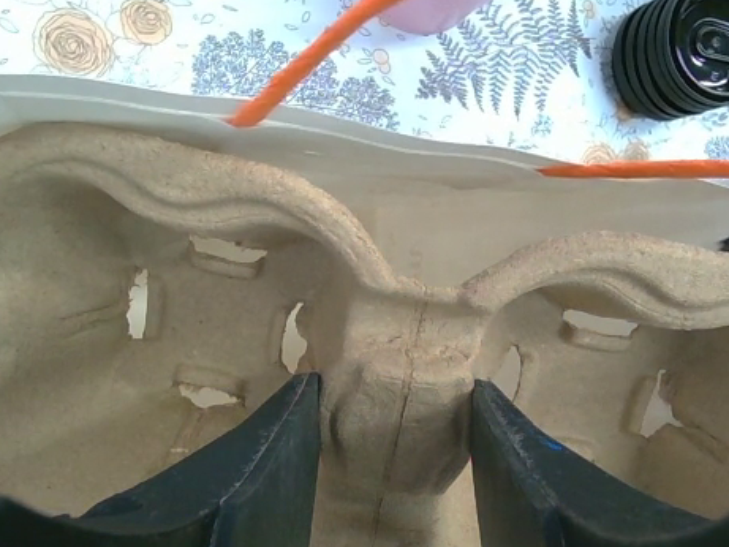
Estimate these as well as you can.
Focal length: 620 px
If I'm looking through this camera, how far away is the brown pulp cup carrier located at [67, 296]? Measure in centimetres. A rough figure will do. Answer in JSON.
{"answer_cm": 16}
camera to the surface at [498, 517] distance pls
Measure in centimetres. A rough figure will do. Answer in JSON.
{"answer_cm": 9}
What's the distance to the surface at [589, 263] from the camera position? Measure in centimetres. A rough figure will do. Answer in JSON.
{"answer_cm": 12}
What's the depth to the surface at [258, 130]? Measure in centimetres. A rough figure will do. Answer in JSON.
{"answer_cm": 13}
